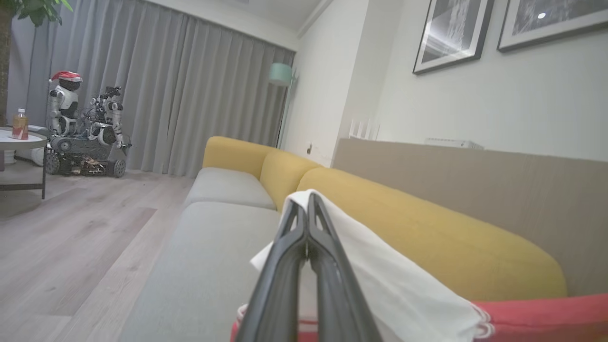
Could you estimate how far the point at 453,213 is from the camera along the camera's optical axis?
62.2cm

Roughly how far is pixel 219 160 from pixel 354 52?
1.68 m

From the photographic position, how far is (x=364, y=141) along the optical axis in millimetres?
1397

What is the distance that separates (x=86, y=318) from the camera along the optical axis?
78.3 centimetres

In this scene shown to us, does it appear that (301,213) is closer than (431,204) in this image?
Yes

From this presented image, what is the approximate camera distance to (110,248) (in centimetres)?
123.0

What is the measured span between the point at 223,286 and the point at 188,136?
298.4 cm

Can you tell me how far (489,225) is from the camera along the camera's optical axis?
545 mm

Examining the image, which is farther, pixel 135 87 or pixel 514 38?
pixel 135 87

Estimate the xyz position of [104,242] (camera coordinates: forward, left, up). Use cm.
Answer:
(126.8, 112.3, -34.5)

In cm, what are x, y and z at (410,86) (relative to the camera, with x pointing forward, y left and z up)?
(147.4, -68.2, 61.2)

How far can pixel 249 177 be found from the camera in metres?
2.23

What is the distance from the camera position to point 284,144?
3065 mm

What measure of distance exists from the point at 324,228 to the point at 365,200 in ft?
2.47

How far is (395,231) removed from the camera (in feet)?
2.06

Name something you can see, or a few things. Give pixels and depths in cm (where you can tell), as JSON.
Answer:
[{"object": "grey sofa seat", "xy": [213, 247], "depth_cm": 77.7}, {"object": "round side table", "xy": [19, 142]}, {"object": "white sleeve", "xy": [380, 271]}]

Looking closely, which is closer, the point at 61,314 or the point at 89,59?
the point at 61,314

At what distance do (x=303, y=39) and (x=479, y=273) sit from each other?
3382mm
